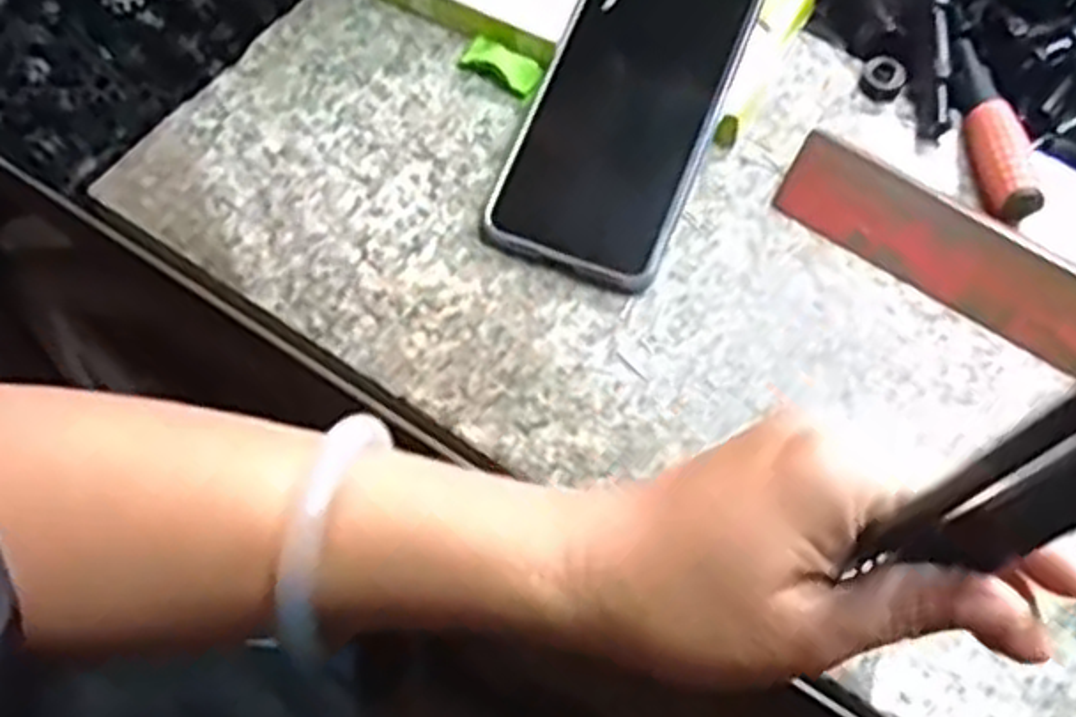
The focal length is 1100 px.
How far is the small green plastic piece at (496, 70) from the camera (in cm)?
48.7
